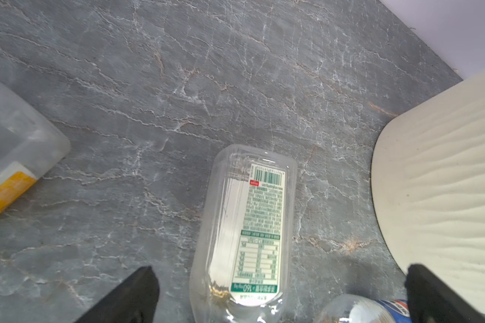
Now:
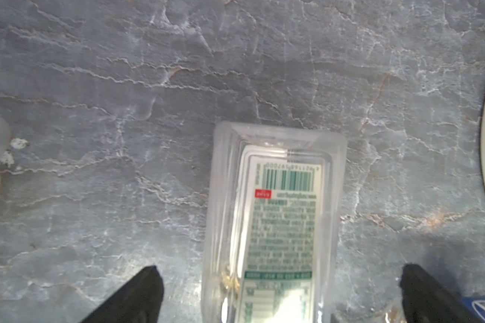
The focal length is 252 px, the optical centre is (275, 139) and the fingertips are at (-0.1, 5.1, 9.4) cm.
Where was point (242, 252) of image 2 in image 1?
[240, 218]
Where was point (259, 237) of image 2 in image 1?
[251, 208]
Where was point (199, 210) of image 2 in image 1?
[187, 223]
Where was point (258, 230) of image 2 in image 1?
[250, 204]
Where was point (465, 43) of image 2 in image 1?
[356, 134]
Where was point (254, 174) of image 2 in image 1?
[249, 171]
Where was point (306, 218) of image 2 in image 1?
[277, 201]
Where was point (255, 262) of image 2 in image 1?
[248, 224]
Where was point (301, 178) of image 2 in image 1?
[275, 177]
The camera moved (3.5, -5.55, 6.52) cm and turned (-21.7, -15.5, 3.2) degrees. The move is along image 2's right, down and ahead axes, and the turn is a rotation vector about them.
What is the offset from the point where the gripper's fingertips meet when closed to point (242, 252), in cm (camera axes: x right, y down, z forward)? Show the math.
Same point in image 1: (240, 218)
Lens distortion: small
With the camera's turn undone = (240, 218) rotated by (21.7, 15.5, -3.2) degrees = (311, 119)
Shift in y = 119 - 252 = -133 px
Pixels from centre = 119 - 139 = -20 px
Depth = (focal length × move down - pixels from centre × move ahead) / shift = (252 × (-5.55) - (-20) × 6.52) / (-133) = (-1398.6 - (-130.4)) / (-133) = -1268.2 / (-133) = 9.5 cm
Right of the camera ≈ -1.3 cm
Down from the camera ≈ 4.0 cm
From the fingertips = (right, down, depth) - fingertips = (-1.3, 4.0, 9.5) - (-0.1, 5.1, 9.4) = (-1.2, -1.1, 0.1) cm
Between the fingers? maybe
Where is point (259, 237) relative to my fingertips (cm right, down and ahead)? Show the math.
Same point in image 1: (251, 208)
Lens distortion: small
With the camera's turn undone = (251, 208) rotated by (21.7, 15.5, -3.2) degrees = (321, 110)
Shift in y = 110 - 237 = -127 px
Pixels from centre = 110 - 139 = -29 px
Depth = (focal length × move down - pixels from centre × move ahead) / shift = (252 × (-5.55) - (-29) × 6.52) / (-127) = (-1398.6 - (-189.08)) / (-127) = -1209.52 / (-127) = 9.5 cm
Right of the camera ≈ -0.6 cm
Down from the camera ≈ 3.5 cm
From the fingertips = (right, down, depth) - fingertips = (-0.6, 3.5, 9.5) - (-0.1, 5.1, 9.4) = (-0.5, -1.6, 0.1) cm
Between the fingers? maybe
